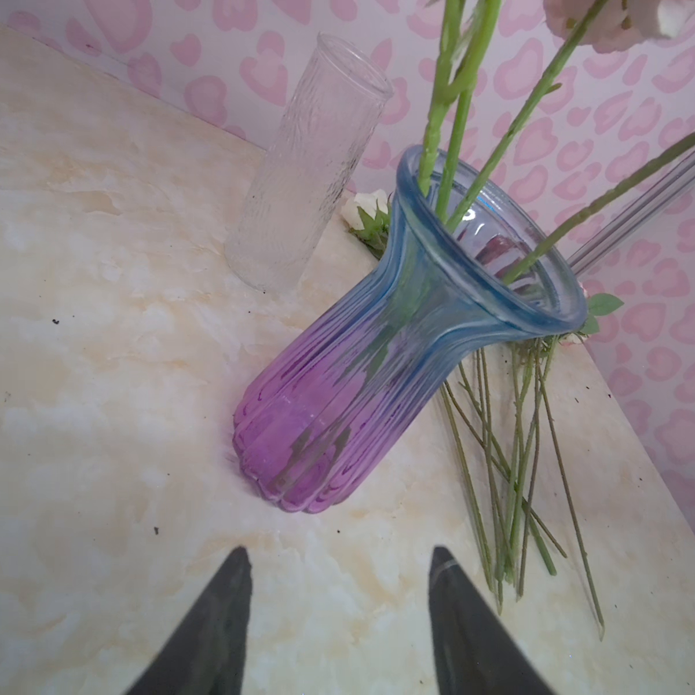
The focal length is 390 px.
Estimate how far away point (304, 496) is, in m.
0.257
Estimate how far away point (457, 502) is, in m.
0.375
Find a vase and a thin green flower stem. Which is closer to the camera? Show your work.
Vase: at (334, 401), depth ≈ 21.3 cm
Thin green flower stem: at (577, 519), depth ≈ 45.5 cm
Depths: 21.3 < 45.5
Answer: vase
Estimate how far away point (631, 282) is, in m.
0.777
